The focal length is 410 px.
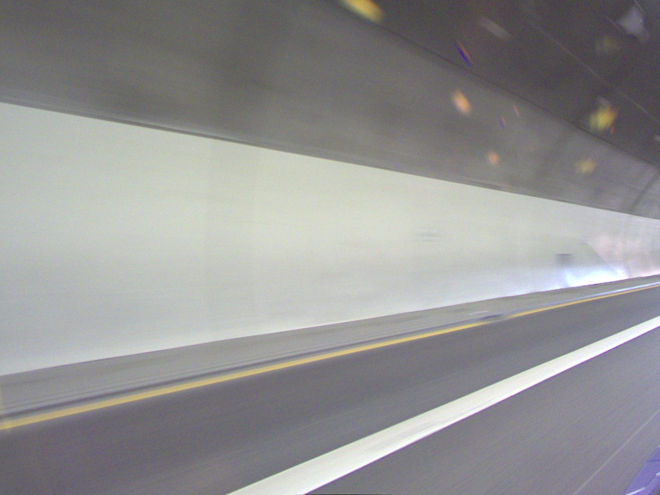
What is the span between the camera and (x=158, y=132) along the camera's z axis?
18.9ft

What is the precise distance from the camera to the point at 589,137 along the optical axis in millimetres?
12543

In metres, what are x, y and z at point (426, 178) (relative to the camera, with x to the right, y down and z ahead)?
(2.21, -1.53, 9.33)

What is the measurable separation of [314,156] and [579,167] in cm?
1071

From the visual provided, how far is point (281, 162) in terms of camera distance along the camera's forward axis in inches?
277

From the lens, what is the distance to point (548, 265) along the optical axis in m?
13.6

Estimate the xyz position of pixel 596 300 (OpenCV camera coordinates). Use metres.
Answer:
(7.44, 1.44, 11.20)

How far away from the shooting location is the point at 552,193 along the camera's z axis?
43.4 feet

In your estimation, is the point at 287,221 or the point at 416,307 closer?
the point at 287,221

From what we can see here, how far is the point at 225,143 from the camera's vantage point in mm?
6335

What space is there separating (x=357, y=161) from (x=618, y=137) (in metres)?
11.0

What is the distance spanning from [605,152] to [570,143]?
9.00ft

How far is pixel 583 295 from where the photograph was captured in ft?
38.3

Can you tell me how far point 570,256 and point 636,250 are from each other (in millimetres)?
7998

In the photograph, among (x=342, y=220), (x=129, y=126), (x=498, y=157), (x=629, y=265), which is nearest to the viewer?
(x=129, y=126)

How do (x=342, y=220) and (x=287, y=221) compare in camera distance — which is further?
(x=342, y=220)

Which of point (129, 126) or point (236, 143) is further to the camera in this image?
point (236, 143)

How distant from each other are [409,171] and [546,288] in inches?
296

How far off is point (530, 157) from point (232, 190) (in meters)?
8.95

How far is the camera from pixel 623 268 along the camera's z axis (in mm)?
18200

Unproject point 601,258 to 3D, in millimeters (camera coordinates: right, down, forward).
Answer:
(11450, 422, 16893)

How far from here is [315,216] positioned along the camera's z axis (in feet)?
25.2

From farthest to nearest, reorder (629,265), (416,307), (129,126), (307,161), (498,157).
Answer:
1. (629,265)
2. (498,157)
3. (416,307)
4. (307,161)
5. (129,126)
